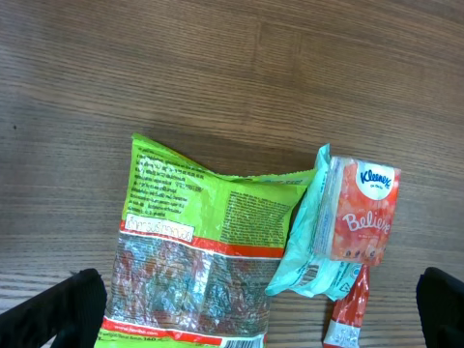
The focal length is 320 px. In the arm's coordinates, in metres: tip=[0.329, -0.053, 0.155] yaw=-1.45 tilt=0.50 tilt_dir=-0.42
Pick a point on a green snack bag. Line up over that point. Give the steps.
Green snack bag: pixel (205, 221)
Where the gripper would land: (211, 214)
Gap right in the picture ≈ -0.004 m
Gap up in the picture ≈ -0.006 m
Picture right, in the arm's axes = (cos(yaw), sin(yaw)) = (cos(-1.45), sin(-1.45)) = (0.121, -0.993)
Picture up, in the arm's axes = (-sin(yaw), cos(yaw)) = (0.993, 0.121)
Move = gap right × picture right + gap up × picture up = -0.004 × (0.121, -0.993) + (-0.006) × (0.993, 0.121) = (-0.006, 0.003) m
Goal = tip + move = (0.329, -0.053) + (-0.006, 0.003) = (0.323, -0.050) m
Distance to move = √((-0.006)² + 0.003²) = 0.007 m
Lined up already (within 0.02 m)? 0.007 < 0.02, so yes
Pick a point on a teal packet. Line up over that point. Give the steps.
Teal packet: pixel (310, 275)
Where the gripper would land: (211, 214)
Gap right in the picture ≈ 0.078 m
Gap up in the picture ≈ -0.050 m
Picture right, in the arm's axes = (cos(yaw), sin(yaw)) = (cos(-1.45), sin(-1.45)) = (0.121, -0.993)
Picture up, in the arm's axes = (-sin(yaw), cos(yaw)) = (0.993, 0.121)
Move = gap right × picture right + gap up × picture up = 0.078 × (0.121, -0.993) + (-0.050) × (0.993, 0.121) = (-0.040, -0.084) m
Goal = tip + move = (0.329, -0.053) + (-0.040, -0.084) = (0.289, -0.137) m
Distance to move = √((-0.040)² + (-0.084)²) = 0.093 m
Lined up already (within 0.02 m)? 0.093 ≥ 0.02, so no
